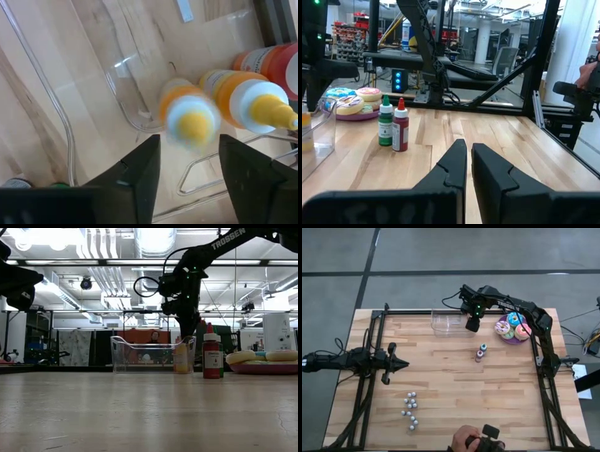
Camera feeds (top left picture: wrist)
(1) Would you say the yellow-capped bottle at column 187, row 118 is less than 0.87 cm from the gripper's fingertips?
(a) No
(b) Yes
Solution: (a)
